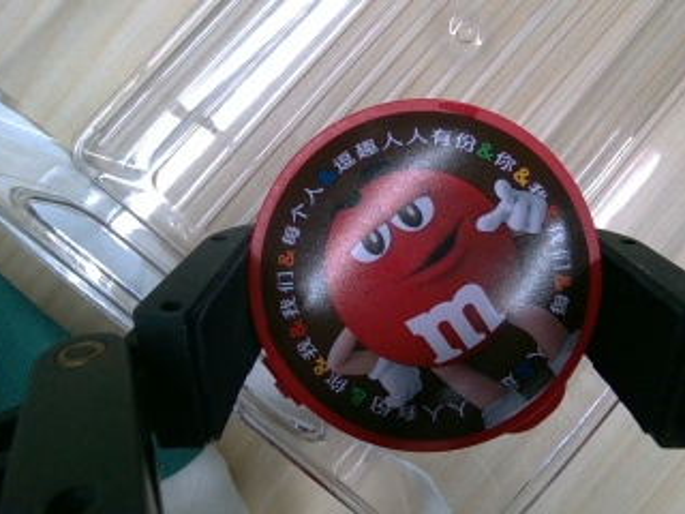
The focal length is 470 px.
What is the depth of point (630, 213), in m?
0.178
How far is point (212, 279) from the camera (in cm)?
7.8
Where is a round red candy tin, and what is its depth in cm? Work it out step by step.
Position in the image: (427, 270)
Edges: (425, 101), (425, 450)
Span in pixels = 450 - 101 = 349 px
Physical span ≈ 6.3 cm
Depth = focal length × physical span / span in pixels = 470 × 6.3 / 349 = 8.5 cm
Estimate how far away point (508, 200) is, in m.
0.084
